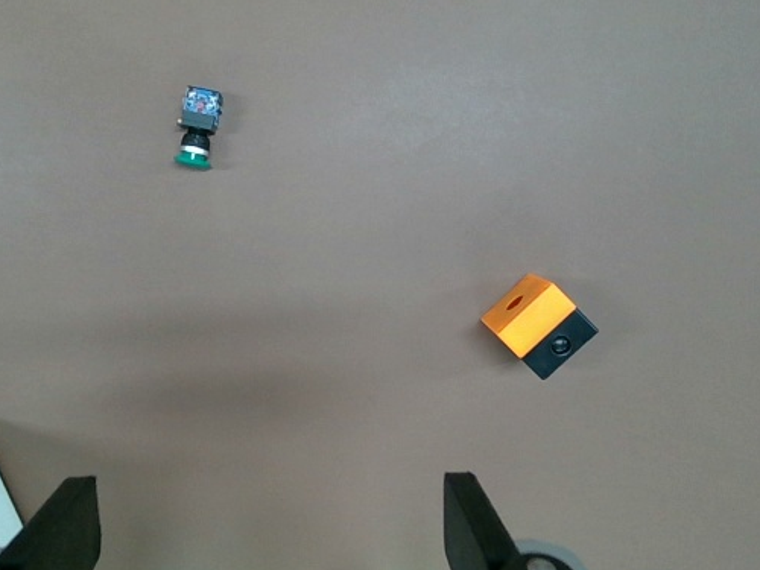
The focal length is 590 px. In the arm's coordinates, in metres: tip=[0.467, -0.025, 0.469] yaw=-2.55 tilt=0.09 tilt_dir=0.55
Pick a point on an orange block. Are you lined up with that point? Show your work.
Orange block: at (535, 306)
Where the gripper would land: (334, 275)
Gap right in the picture ≈ 0.192 m
Gap up in the picture ≈ -0.021 m
Picture right, in the arm's axes = (cos(yaw), sin(yaw)) = (cos(-2.55), sin(-2.55)) = (-0.830, -0.558)
Picture up, in the arm's axes = (-sin(yaw), cos(yaw)) = (0.558, -0.830)
Move = gap right · picture right + gap up · picture up = 0.192 · (-0.830, -0.558) + (-0.021) · (0.558, -0.830) = (-0.171, -0.090) m
Goal = tip + move = (0.467, -0.025) + (-0.171, -0.090) = (0.296, -0.115) m
Distance to move = √((-0.171)² + (-0.090)²) = 0.193 m
Lined up (within 0.02 m)? 0.193 ≥ 0.02, so no
